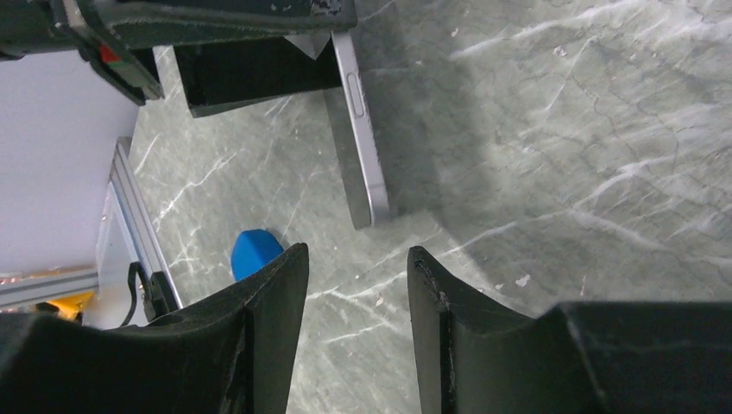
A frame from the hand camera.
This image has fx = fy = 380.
- Depth to the spot at pixel (230, 374), please. (in cm) Number only.
= 6.8
- Can you tell me whether the spot at pixel (483, 63) or the spot at pixel (445, 341) is closer to the camera?
= spot at pixel (445, 341)
- Give me the direct distance from the spot at pixel (256, 281) to the spot at pixel (328, 119). (in cm) Number only.
= 14.2
- I'd like to know which is nearer the camera: the spot at pixel (328, 119) or the spot at pixel (283, 350).
= spot at pixel (283, 350)
